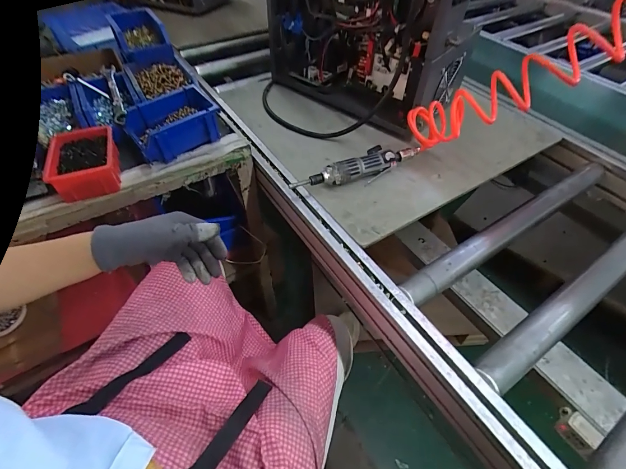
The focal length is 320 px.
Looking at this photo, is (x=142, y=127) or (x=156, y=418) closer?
(x=156, y=418)

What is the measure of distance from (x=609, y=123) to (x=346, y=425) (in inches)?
54.53

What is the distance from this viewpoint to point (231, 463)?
0.402m

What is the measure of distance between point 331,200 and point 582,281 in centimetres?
43.0

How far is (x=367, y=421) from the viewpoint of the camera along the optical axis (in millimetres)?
1011

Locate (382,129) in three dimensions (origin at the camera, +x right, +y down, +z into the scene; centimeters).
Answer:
(16.0, -24.1, 74.2)

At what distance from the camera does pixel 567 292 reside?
1.677 ft

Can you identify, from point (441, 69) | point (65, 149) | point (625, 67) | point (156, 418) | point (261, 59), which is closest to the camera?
point (156, 418)

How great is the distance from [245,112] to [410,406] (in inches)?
40.09

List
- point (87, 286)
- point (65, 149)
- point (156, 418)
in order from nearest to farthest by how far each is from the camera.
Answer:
point (156, 418), point (65, 149), point (87, 286)

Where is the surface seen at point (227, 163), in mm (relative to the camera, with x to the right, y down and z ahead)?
(-173, -144, 657)

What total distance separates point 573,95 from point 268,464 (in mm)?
1347

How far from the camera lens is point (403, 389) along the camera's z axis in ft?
3.528

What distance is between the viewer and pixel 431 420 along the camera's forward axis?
1.038m

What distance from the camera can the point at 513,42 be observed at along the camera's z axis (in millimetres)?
1327

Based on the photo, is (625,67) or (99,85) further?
(625,67)

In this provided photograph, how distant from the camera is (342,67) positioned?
0.847 m

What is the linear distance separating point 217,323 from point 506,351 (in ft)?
1.529

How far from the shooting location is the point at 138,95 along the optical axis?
644 millimetres

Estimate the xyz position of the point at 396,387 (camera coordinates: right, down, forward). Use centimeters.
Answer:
(28.0, 51.2, 108.1)

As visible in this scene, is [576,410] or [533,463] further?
[576,410]

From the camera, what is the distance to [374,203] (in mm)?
598

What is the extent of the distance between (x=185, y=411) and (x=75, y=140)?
1.680 feet
